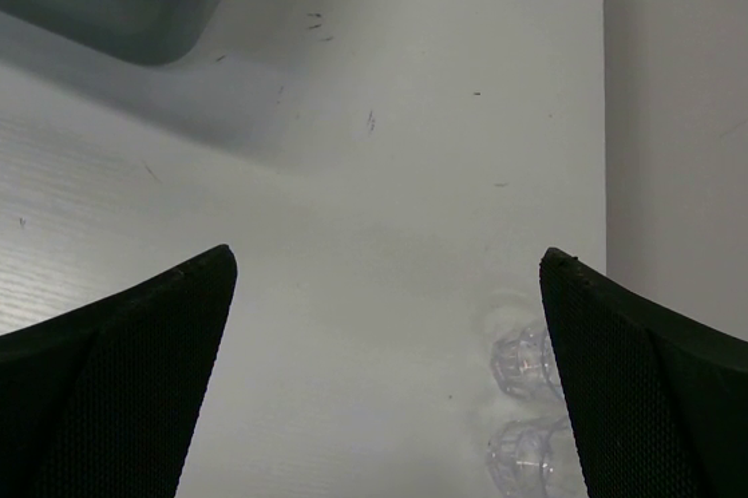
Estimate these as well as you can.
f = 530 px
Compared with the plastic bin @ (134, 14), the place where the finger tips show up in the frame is lower.
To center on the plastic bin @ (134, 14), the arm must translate left.
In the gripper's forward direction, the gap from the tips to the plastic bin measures 17 centimetres.
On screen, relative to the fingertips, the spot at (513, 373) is lower.
